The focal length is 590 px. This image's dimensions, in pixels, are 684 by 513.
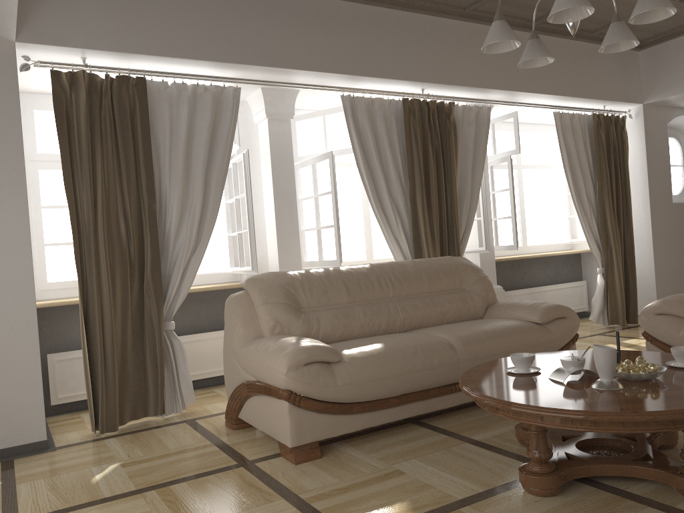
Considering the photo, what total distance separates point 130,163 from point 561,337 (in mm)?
2906

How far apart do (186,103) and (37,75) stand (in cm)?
97

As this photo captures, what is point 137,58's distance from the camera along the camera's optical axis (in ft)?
12.2

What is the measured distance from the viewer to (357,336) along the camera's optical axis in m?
3.59

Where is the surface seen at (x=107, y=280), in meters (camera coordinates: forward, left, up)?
(3.59, 1.42, -0.15)

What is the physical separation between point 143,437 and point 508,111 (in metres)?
4.65

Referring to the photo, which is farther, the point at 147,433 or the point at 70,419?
the point at 70,419

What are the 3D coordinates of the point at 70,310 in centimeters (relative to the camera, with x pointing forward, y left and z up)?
(424, 194, -39)

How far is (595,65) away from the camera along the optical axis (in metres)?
5.86

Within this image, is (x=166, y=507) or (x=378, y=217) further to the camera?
(x=378, y=217)

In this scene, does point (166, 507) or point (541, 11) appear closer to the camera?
point (166, 507)

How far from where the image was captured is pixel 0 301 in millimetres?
3243

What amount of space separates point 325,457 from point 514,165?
4.74 meters

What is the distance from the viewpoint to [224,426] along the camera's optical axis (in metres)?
3.55

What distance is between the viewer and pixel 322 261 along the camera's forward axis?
494cm

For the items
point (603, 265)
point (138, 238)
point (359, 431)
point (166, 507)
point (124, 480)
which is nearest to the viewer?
point (166, 507)

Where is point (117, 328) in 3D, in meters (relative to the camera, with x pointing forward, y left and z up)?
(3.64, 1.38, -0.45)

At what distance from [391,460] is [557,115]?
4.27 meters

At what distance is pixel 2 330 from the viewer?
10.6ft

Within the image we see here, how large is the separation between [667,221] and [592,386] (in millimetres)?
4904

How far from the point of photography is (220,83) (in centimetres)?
439

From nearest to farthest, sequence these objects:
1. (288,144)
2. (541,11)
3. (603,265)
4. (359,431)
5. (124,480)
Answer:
(124,480) < (359,431) < (288,144) < (541,11) < (603,265)

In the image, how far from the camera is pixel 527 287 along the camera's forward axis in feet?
21.5
